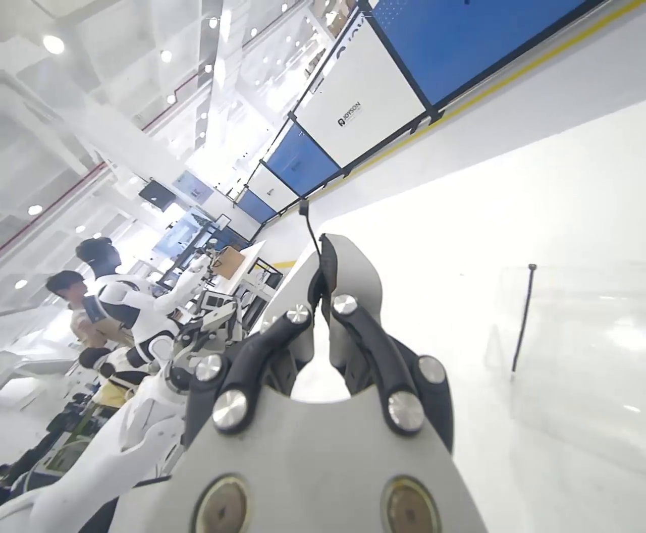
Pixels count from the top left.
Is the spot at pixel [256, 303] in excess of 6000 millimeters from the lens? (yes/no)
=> No.
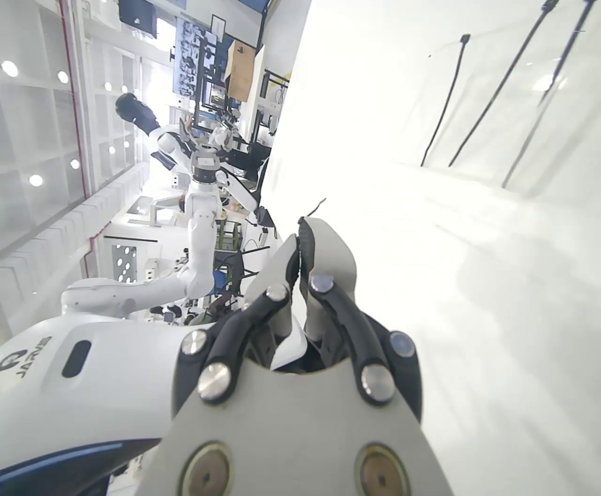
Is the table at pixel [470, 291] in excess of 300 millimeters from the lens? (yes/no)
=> No.
